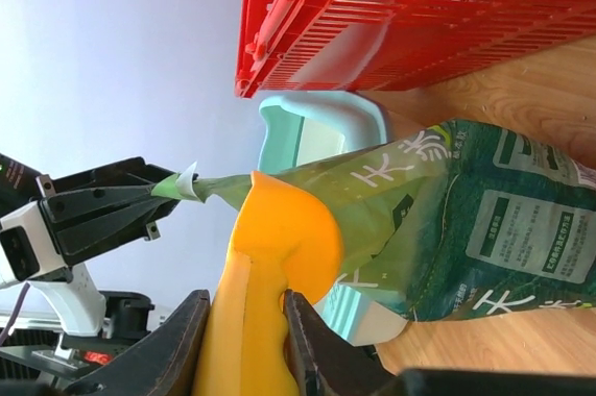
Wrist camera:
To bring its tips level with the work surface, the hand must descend 10 in.
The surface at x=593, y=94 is 0 in above the work surface.
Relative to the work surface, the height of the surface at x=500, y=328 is 0 in.
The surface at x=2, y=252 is 17 in above the work surface.
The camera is 11 in above the work surface.
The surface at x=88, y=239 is 14 in above the work surface.
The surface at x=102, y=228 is 14 in above the work surface.
